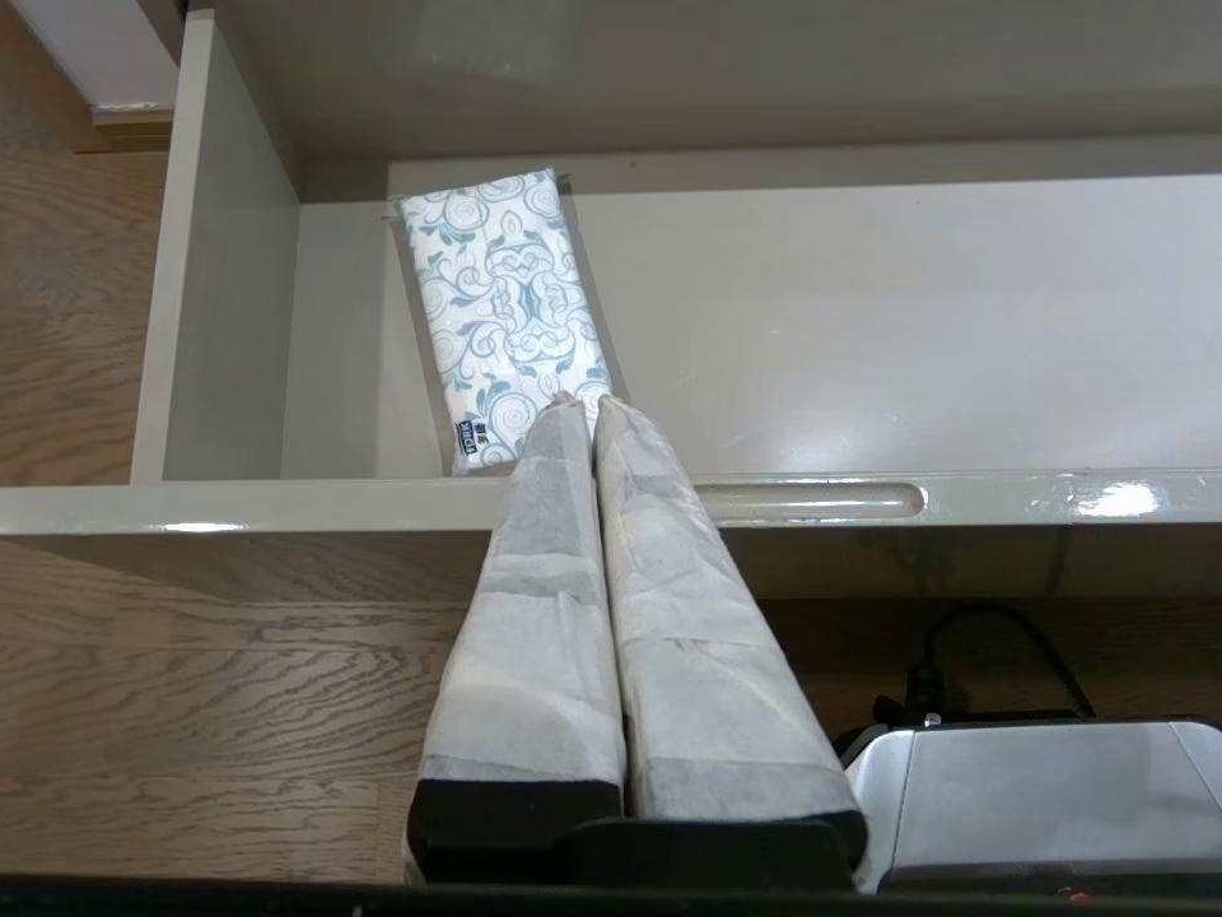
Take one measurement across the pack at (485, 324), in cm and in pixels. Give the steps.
True size ≈ 10.6 cm
Edge pixels: (427, 337), (589, 301)
Apparent size = sqrt((589 - 427)^2 + (337 - 301)^2) = 166 px
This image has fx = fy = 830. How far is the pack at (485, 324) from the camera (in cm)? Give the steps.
Distance from the camera = focal length * true size / apparent size = 830 * 10.6 / 166 = 53.0 cm
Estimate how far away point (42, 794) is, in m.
0.885
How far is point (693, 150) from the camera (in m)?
0.590
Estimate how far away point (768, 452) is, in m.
0.528
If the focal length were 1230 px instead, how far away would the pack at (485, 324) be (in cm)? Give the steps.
Distance from the camera = focal length * true size / apparent size = 1230 * 10.6 / 166 = 78.5 cm
